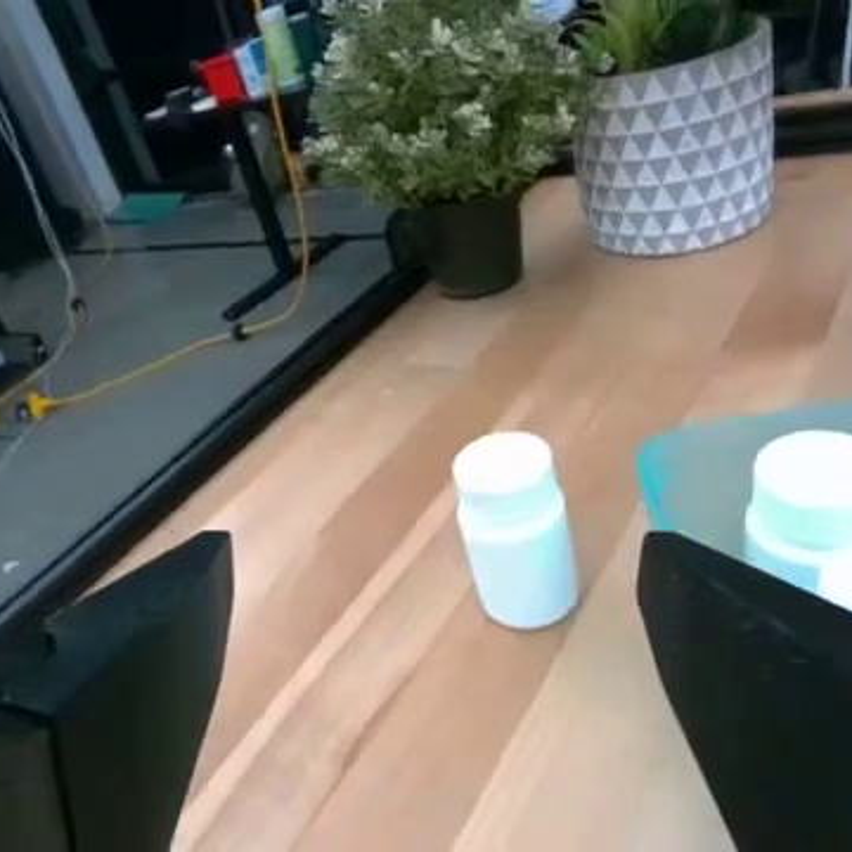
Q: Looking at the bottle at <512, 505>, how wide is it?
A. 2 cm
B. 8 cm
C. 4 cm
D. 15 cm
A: C.
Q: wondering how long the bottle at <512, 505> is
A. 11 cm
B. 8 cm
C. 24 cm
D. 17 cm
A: B.
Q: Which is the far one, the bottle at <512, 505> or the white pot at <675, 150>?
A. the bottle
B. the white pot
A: B.
